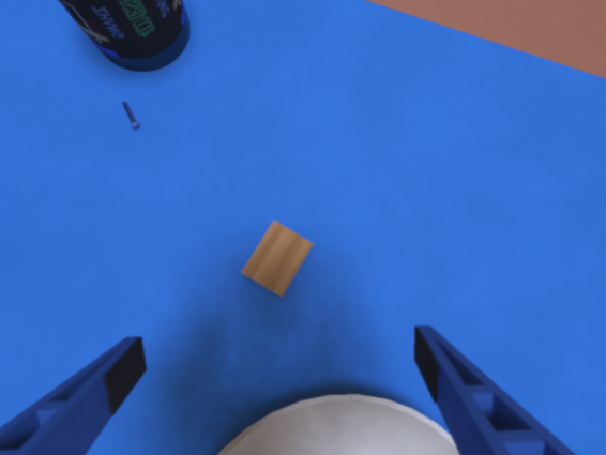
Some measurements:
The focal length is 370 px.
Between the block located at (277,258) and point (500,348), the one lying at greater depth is point (500,348).
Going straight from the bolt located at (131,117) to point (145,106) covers 1.2 cm.
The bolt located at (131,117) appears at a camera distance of 23.0 cm.
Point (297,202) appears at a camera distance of 23.7 cm.
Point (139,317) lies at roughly 22.4 cm from the camera.
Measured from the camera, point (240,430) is 22.2 cm away.
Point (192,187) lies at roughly 23.3 cm from the camera.
